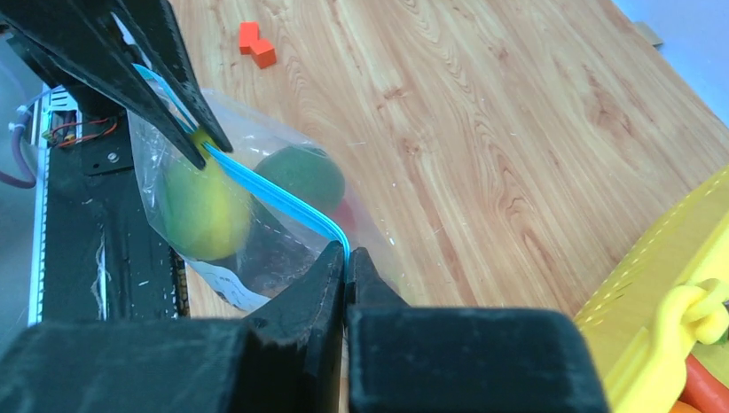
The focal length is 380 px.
Question: From this vantage point, how far off is point (x=435, y=205)? Round it.
Answer: 43 centimeters.

Question: For this photo, is point (x=129, y=227) or point (x=483, y=145) closer to the camera?
Answer: Point (x=129, y=227).

Question: What distance separates point (x=698, y=370) from the camera? Round it.
Answer: 32 centimeters.

Question: how far away is point (x=513, y=124) from the camera in this shot
Round it.
Answer: 49 centimeters.

Question: What's the spatial distance between point (x=17, y=272) and point (x=435, y=205)? Round it.
Answer: 43 centimeters.

Question: Of point (x=17, y=272) and point (x=709, y=305), which lies nearer to the camera?
Answer: Point (x=709, y=305).

Question: Using depth, how far is point (x=129, y=227) from point (x=709, y=305)? Round it.
Answer: 45 centimeters.

